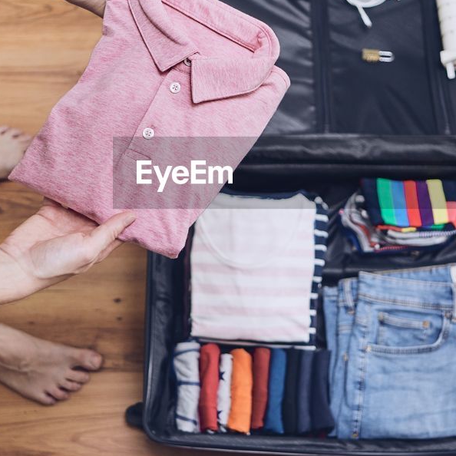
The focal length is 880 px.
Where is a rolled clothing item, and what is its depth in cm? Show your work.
Position in the image: (186, 386)
Opposite edges: (186, 341), (187, 431)
Span in the image = sqrt((187 - 186)^2 + (431 - 341)^2) = 90 px
True span ≈ 13.6 cm
Distance from the camera = focal length * true span / span in the image = 880 * 13.6 / 90 = 133.0 cm
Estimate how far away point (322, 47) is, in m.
1.436
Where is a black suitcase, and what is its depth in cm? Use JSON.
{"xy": [375, 122], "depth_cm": 141.2}
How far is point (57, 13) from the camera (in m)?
1.539
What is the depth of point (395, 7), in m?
1.452
